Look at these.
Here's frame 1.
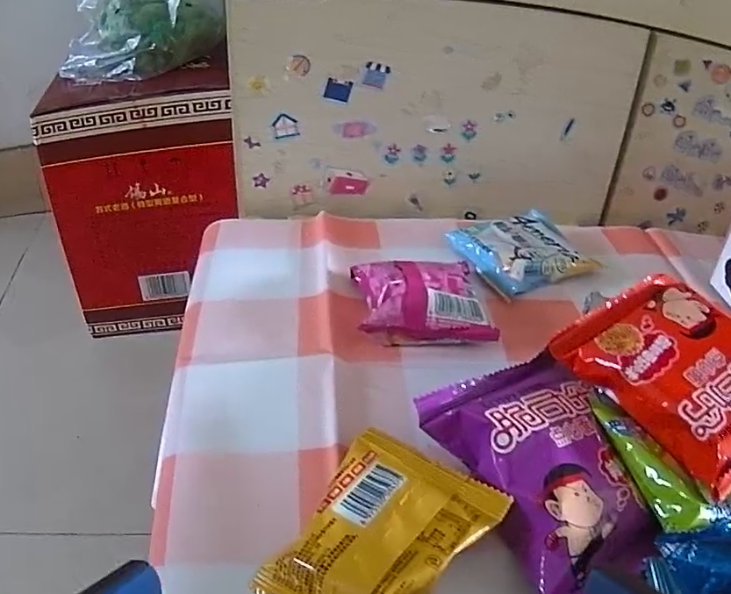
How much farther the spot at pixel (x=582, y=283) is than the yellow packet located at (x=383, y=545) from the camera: 6.8 inches.
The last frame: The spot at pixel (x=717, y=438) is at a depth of 9.0 inches.
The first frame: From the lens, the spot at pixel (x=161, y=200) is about 24.9 inches away.
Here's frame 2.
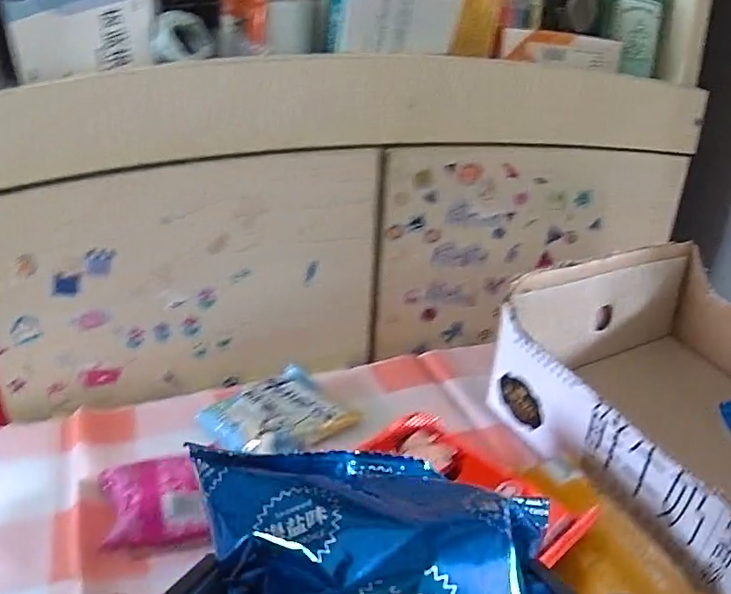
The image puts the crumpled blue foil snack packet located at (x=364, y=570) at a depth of 4.1 inches.
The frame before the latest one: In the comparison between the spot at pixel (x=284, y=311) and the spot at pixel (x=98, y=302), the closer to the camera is the spot at pixel (x=284, y=311).
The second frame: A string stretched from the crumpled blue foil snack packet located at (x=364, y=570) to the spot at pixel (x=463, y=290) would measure 14.8 inches.
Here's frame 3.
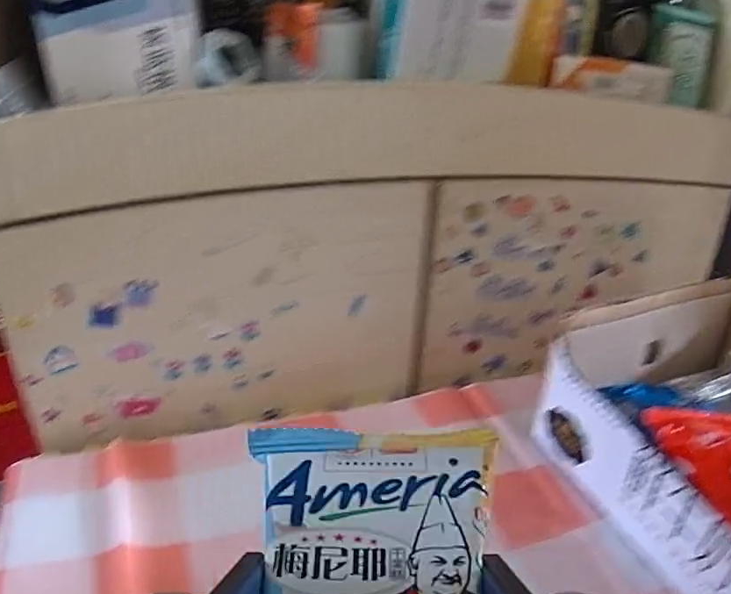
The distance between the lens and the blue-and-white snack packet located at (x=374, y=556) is 5.1 inches.
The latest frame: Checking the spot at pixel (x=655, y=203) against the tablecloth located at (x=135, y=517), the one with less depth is the tablecloth located at (x=135, y=517).
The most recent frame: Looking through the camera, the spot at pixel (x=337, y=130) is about 13.9 inches away.
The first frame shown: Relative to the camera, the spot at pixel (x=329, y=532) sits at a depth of 8.9 inches.
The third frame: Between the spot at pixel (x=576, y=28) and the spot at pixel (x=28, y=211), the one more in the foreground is the spot at pixel (x=28, y=211).
